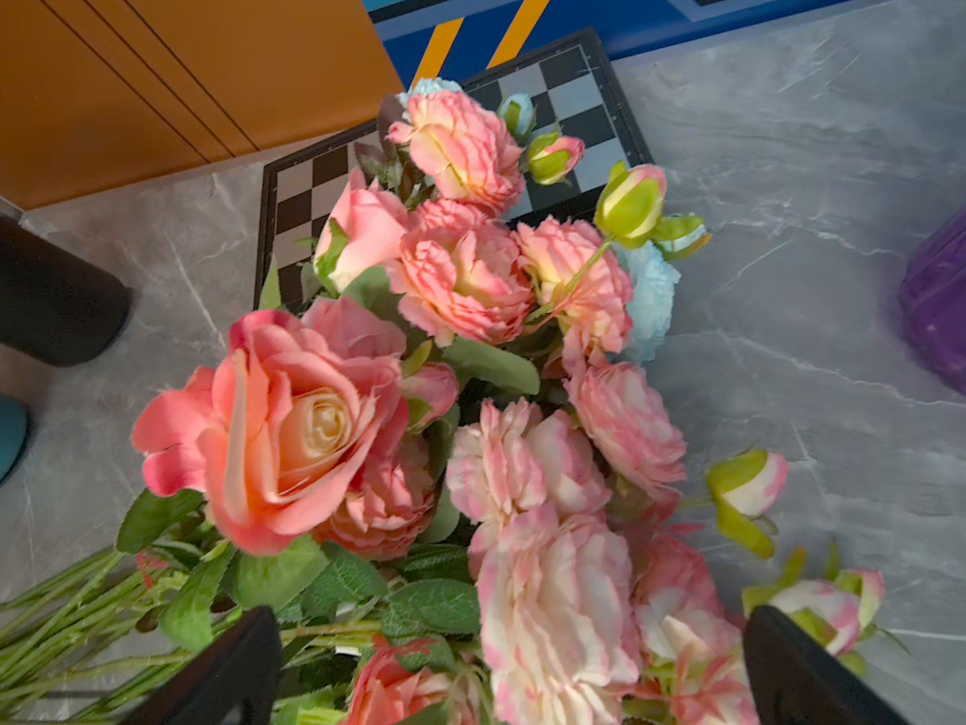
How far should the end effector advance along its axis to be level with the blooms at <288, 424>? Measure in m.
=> Looks like 0.064 metres.
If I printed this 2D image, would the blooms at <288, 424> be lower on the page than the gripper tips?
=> No.
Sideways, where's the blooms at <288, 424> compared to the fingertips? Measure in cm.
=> 7.2 centimetres left, roughly.
